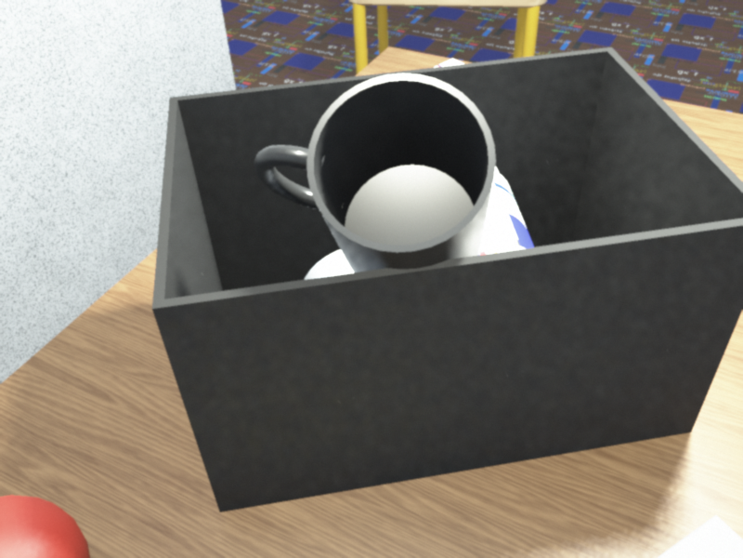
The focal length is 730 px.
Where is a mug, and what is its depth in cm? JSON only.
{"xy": [395, 173], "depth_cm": 42.4}
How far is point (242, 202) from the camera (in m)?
0.528
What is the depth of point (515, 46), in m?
2.014
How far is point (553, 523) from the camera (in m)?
0.424
